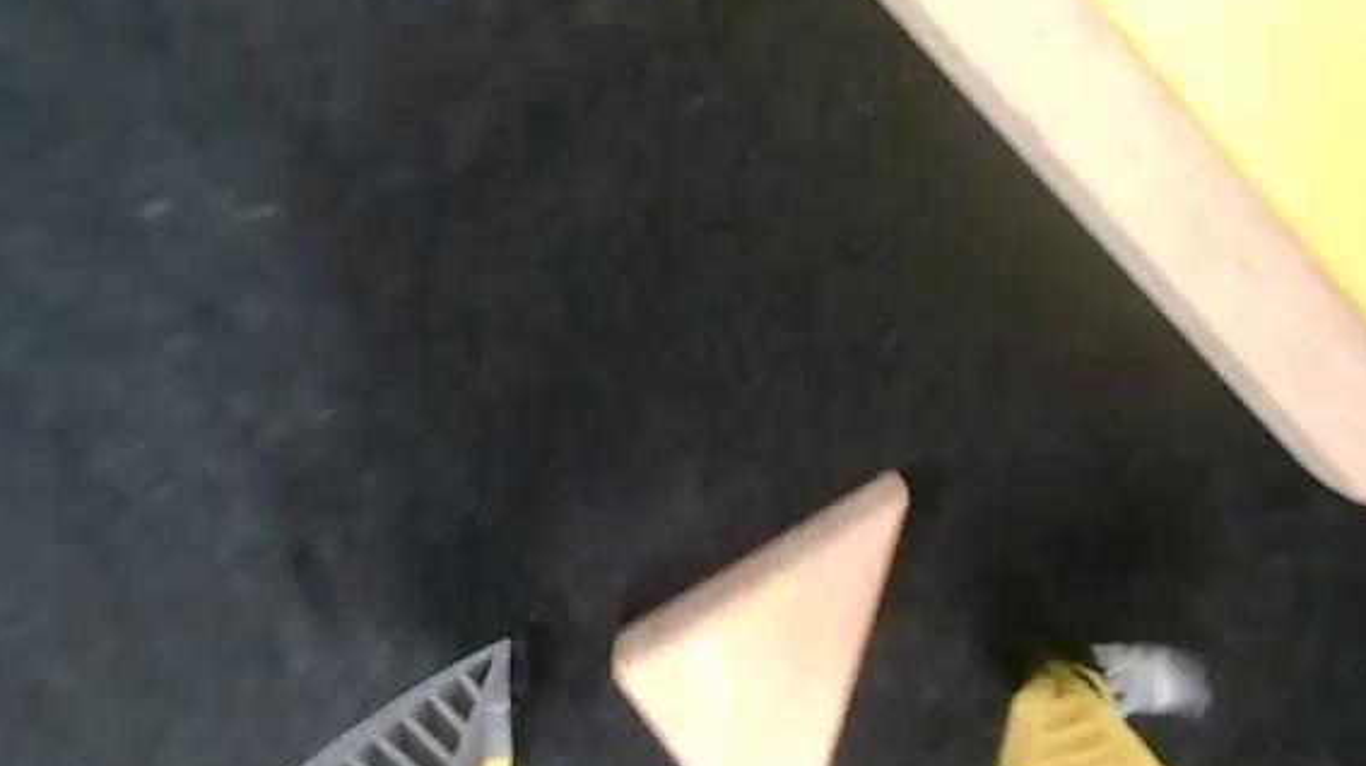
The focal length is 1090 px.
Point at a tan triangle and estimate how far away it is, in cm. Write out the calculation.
Pixel: (764, 673)
Endpoints: (630, 626), (851, 692)
Apparent size = √((851 − 630)² + (692 − 626)²) = 231 px
Real size ≈ 2.4 cm
Distance from the camera = focal length × real size / apparent size = 1090 × 2.4 / 231 = 11.3 cm
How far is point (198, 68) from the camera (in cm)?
9.9
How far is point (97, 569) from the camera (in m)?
0.118
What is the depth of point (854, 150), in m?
0.100
